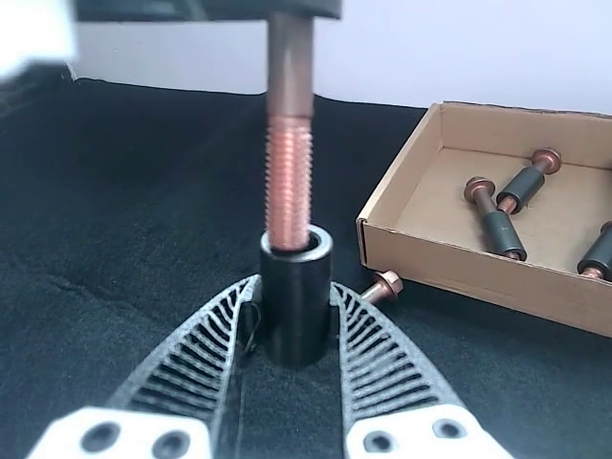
* **point (589,249) range from camera (meters):** 0.244
* **point (489,306) depth value (meters):** 0.245
* **3D dist the black sleeve seen at (295,315) to point (212,382) (meters):** 0.033
* **the loose bolt seen at (380,284) behind the black sleeve seen at (295,315) (depth) (meters):** 0.133
* **sensor-to-point (433,336) distance (meters):** 0.237
* **point (212,382) depth value (meters):** 0.090
